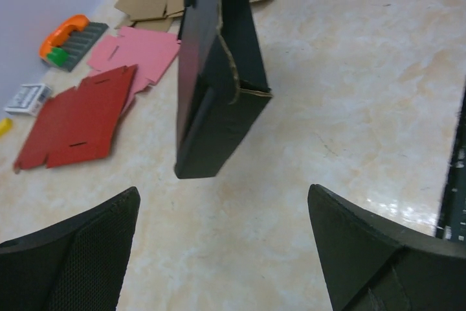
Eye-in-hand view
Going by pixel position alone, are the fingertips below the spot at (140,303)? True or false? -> false
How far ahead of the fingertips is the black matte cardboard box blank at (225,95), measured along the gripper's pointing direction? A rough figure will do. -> 1 centimetre
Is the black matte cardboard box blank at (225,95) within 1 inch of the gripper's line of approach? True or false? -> false
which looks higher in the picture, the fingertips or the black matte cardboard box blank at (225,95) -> the black matte cardboard box blank at (225,95)
